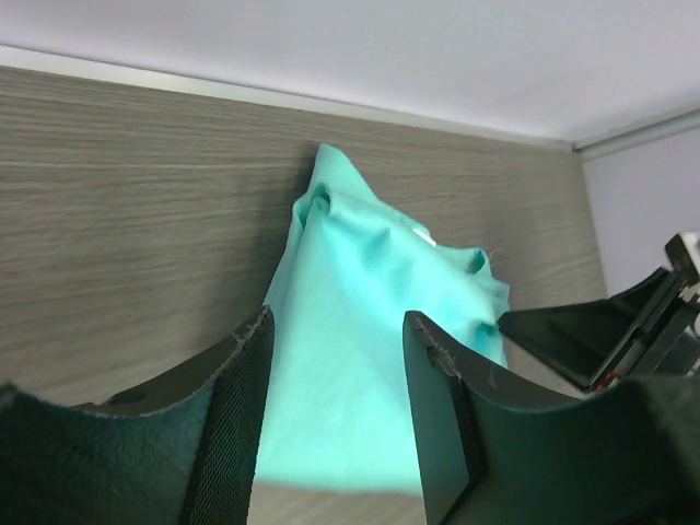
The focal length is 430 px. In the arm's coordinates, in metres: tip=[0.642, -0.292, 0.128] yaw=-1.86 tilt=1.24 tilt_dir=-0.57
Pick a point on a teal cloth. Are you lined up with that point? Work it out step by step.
Teal cloth: pixel (361, 265)
Going straight down, the gripper lands at: (220, 338)
Gap right in the image ~ 0.061 m
Gap up in the image ~ 0.041 m
Image right, in the arm's axes = (cos(yaw), sin(yaw)) = (cos(-1.86), sin(-1.86)) = (-0.285, -0.958)
Image up, in the arm's axes = (-sin(yaw), cos(yaw)) = (0.958, -0.285)
Move = gap right * image right + gap up * image up = 0.061 * (-0.285, -0.958) + 0.041 * (0.958, -0.285) = (0.022, -0.070) m
New position = tip + move = (0.642, -0.292) + (0.022, -0.070) = (0.664, -0.362) m
Length of the move = sqrt(0.022**2 + (-0.070)**2) = 0.073 m
Lined up (within 0.02 m)? 0.073 >= 0.02, so no
